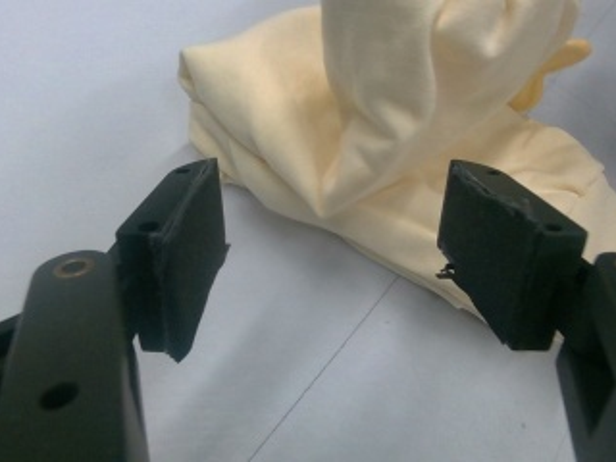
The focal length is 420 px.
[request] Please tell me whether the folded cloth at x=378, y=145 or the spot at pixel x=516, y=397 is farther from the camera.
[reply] The spot at pixel x=516, y=397 is further away.
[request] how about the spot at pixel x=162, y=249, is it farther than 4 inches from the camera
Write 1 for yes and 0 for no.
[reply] 0
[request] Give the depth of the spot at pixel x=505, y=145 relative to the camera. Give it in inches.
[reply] About 8.1 inches from the camera.
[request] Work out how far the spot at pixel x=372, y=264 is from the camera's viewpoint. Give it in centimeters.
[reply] 19.6 centimeters or so.
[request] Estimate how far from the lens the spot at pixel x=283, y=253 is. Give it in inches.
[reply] That's 7.5 inches.
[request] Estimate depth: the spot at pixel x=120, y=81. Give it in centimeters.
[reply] About 21.6 centimeters from the camera.
